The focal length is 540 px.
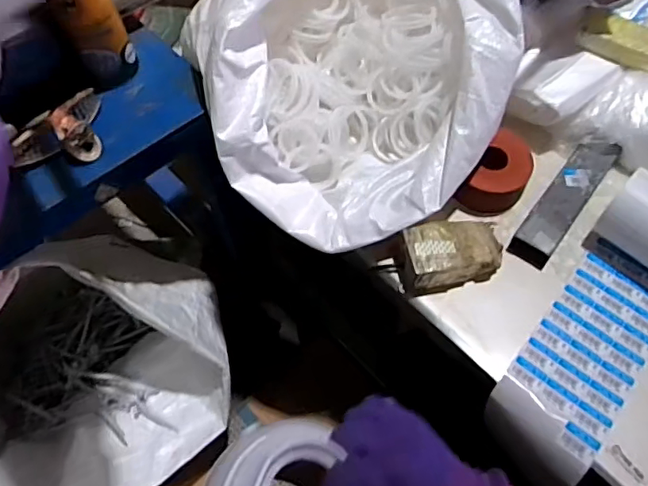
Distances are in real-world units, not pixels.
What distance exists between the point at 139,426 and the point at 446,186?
2.020ft

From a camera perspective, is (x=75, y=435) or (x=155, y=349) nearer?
(x=75, y=435)

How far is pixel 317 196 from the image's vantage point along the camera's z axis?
0.621 meters

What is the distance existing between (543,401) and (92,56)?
0.626 metres

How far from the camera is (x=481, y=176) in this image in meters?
0.604

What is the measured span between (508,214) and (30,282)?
87.6cm

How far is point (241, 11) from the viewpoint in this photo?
1.739 feet

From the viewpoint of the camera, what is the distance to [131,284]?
791 mm

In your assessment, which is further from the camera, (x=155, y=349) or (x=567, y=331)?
(x=155, y=349)

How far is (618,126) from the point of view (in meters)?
0.636

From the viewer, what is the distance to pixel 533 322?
57.4cm

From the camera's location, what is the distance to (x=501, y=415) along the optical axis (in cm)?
55.1

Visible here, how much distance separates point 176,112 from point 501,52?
38.8cm

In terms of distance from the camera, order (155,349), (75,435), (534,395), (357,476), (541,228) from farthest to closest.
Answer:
(155,349) > (75,435) > (541,228) > (534,395) > (357,476)

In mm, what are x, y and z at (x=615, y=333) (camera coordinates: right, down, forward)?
(313, 97, 563)

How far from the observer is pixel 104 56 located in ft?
2.126

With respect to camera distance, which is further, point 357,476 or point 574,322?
point 574,322

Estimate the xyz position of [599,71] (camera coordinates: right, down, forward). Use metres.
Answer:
(0.352, -0.218, 0.652)

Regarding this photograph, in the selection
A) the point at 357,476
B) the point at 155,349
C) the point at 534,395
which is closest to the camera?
the point at 357,476

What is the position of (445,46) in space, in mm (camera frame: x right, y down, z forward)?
(141, -227, 602)

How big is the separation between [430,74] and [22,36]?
448 millimetres

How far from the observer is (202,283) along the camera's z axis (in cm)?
92.1

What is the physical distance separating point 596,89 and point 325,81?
0.343 m
